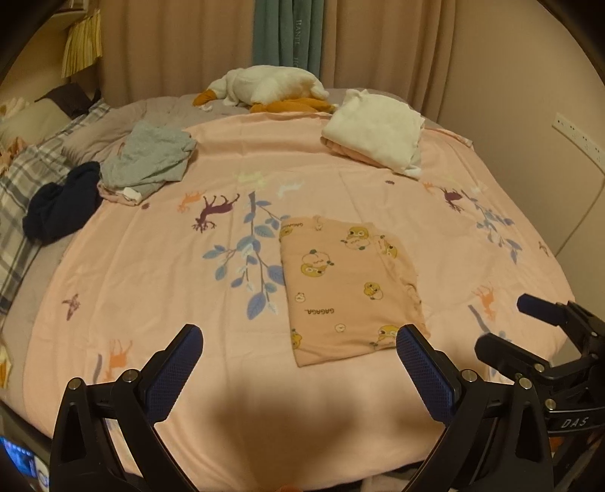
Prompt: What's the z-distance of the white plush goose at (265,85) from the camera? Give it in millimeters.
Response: Its depth is about 586 millimeters.

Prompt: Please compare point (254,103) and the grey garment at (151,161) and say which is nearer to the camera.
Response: The grey garment at (151,161) is closest.

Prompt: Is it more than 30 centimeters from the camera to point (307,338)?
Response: No

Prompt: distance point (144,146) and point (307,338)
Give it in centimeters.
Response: Best guess: 56.3 centimeters.

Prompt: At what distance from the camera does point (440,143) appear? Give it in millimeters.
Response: 586 millimeters.

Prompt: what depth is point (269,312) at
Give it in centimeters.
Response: 27.0 centimeters.

